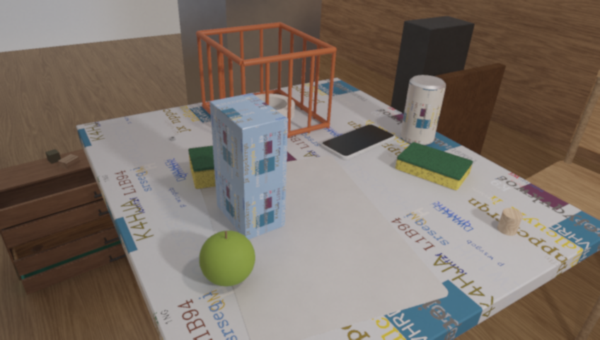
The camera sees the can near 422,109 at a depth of 825 mm.
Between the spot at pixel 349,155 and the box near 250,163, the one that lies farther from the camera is the spot at pixel 349,155.
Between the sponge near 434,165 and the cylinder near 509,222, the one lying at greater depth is the sponge.
